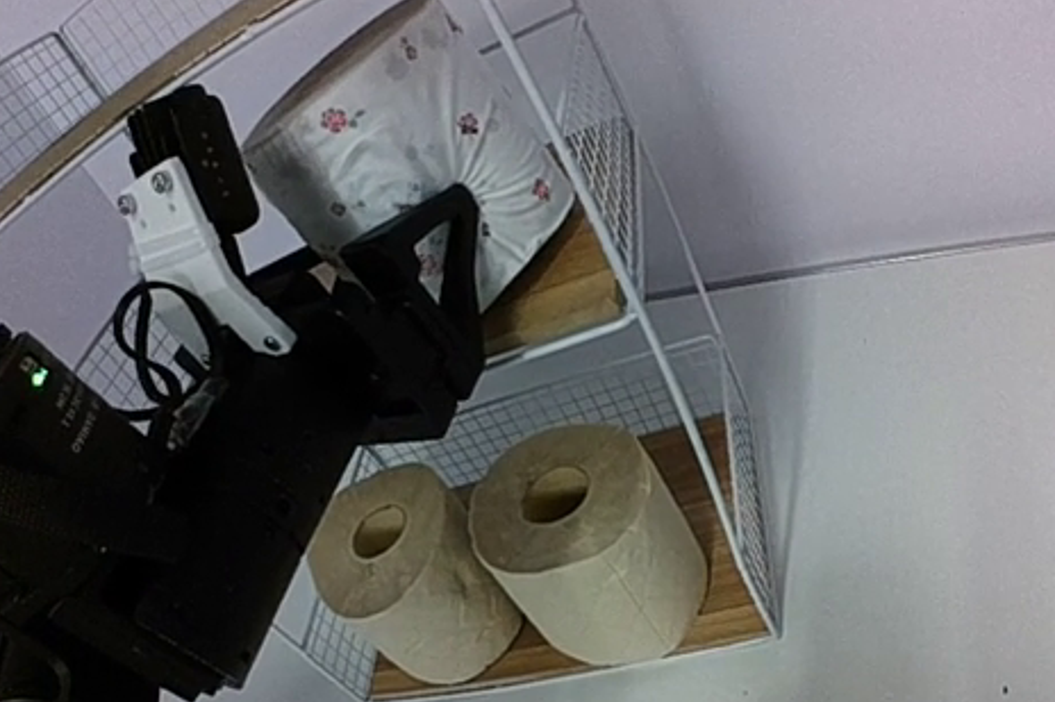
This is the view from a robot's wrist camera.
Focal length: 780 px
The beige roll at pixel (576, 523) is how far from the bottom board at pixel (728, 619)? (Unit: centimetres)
Around 12.0 centimetres.
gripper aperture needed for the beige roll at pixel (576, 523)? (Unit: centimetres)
Around 10.3 centimetres.
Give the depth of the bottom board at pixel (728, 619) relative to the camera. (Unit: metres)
Around 0.457 metres.
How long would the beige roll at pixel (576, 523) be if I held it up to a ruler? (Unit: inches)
Around 6.1 inches.
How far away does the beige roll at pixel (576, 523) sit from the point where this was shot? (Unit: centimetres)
Around 41.2 centimetres.
